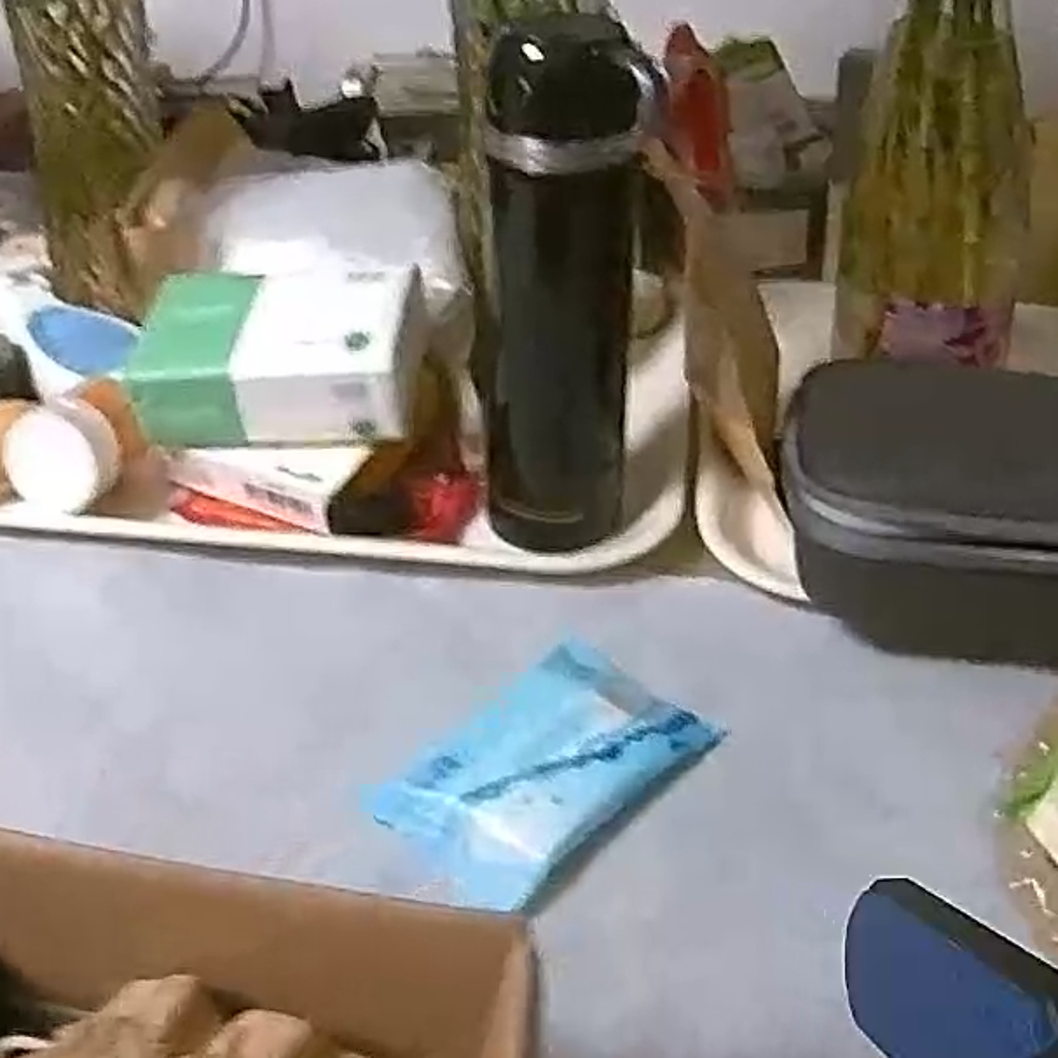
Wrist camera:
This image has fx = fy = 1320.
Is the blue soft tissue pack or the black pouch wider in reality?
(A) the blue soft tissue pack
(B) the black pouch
B
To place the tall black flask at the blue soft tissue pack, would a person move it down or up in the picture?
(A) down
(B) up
A
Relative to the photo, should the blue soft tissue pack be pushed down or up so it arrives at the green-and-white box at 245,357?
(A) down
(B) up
B
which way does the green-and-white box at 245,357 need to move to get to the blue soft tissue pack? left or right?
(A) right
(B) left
A
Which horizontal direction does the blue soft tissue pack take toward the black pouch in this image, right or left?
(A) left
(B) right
B
